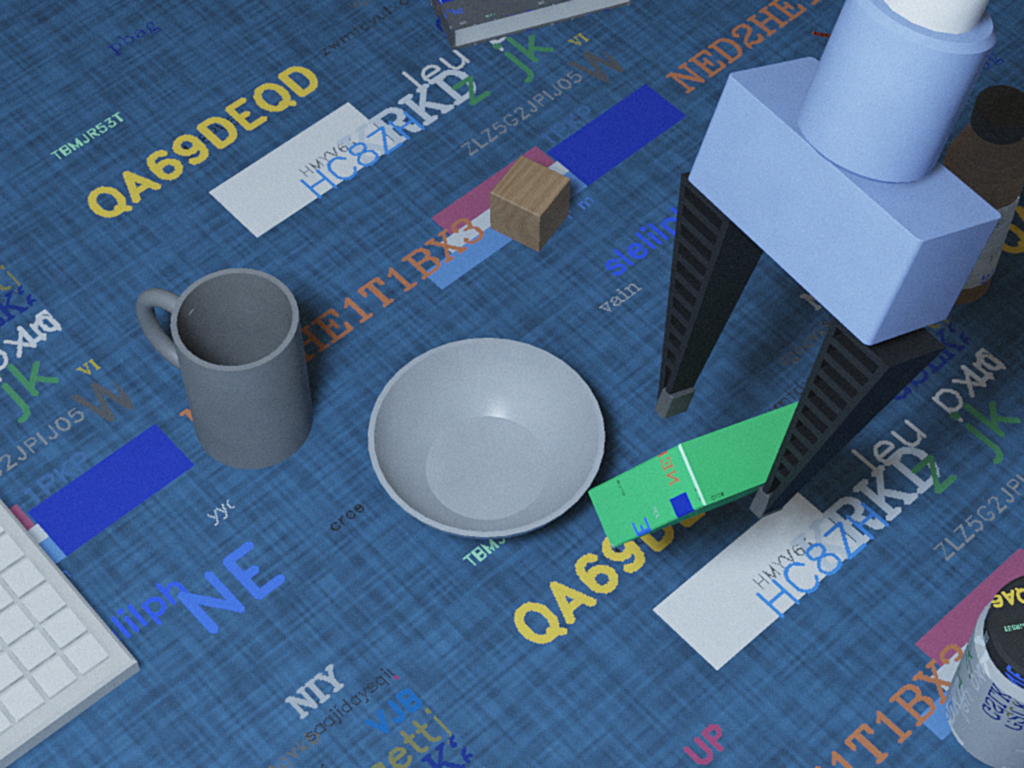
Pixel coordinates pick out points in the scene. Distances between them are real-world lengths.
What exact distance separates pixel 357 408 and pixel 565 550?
144 mm

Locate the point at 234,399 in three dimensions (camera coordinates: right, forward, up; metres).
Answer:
(-0.142, 0.996, -0.008)

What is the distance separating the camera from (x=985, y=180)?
3.381 feet

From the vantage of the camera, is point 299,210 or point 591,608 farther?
point 299,210

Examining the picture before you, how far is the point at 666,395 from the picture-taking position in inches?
35.99

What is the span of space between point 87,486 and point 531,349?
9.82 inches

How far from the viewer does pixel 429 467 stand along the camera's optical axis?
1048 mm

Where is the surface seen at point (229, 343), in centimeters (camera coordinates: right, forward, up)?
(-15.3, 105.8, 2.2)

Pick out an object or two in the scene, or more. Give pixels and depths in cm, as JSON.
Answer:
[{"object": "mug", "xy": [237, 332], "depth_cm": 105.2}, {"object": "box", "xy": [691, 478], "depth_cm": 86.1}]

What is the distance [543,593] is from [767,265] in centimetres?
25.2

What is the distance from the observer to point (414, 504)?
1.018 m

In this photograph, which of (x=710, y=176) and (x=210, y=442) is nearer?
(x=710, y=176)

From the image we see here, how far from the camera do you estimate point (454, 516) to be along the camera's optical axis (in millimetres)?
1028

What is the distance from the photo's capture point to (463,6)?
1224 mm

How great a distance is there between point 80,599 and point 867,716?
40.1cm

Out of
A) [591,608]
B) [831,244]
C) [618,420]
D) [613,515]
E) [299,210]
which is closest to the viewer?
[831,244]

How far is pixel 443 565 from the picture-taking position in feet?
3.344

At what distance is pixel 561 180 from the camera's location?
1.124 metres
